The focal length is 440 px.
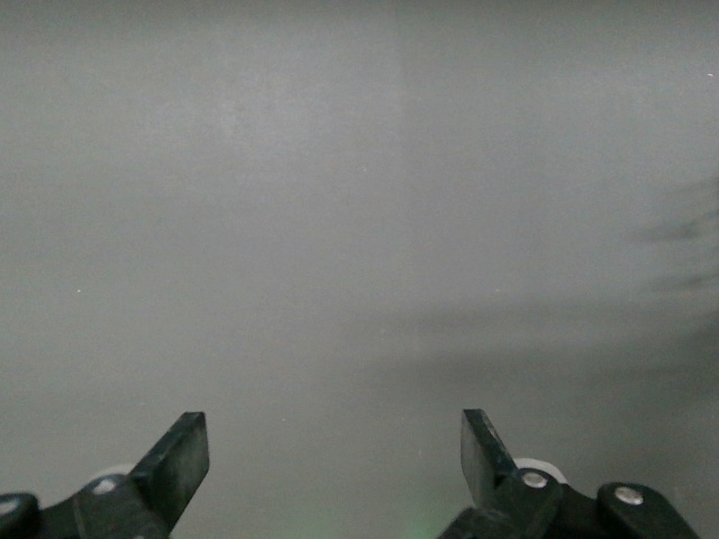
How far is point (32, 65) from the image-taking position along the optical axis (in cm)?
52.2

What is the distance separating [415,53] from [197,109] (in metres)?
0.272

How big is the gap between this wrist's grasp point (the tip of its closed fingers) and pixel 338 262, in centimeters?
40.3

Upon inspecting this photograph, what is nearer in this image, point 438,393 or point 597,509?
point 597,509

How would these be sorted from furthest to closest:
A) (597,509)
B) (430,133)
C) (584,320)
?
(584,320), (430,133), (597,509)

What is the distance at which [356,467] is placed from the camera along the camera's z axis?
23.99 inches

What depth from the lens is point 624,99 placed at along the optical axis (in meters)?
0.522

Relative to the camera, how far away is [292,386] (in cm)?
59.0

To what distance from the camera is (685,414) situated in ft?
1.941

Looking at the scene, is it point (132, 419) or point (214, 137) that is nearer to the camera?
point (214, 137)

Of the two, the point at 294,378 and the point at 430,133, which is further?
the point at 294,378

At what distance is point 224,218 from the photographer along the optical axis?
0.551 metres

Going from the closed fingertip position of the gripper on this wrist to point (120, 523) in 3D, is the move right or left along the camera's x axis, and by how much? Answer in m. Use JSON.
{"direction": "left", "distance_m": 0.038}

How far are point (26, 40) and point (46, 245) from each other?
24.5cm

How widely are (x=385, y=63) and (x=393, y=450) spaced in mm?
506

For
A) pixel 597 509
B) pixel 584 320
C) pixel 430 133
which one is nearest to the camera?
pixel 597 509

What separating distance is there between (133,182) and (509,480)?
22.45 inches

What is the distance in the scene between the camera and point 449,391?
0.589m

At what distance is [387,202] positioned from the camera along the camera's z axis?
1.792ft

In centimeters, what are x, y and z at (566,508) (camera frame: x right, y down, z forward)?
(4.7, 5.4, 10.0)

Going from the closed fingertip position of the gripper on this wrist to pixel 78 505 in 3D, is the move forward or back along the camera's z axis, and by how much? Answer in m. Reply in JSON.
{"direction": "back", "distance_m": 0.065}

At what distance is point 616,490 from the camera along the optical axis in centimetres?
10.0

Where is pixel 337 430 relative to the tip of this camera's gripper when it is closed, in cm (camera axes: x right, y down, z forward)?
(-2.5, 15.4, 43.6)

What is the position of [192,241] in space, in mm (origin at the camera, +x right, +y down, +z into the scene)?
(-218, -42, 557)

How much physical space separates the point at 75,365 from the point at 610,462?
0.751m

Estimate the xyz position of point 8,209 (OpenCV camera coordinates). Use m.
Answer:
(-0.453, -0.083, 0.551)

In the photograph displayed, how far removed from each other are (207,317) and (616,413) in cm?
56.9
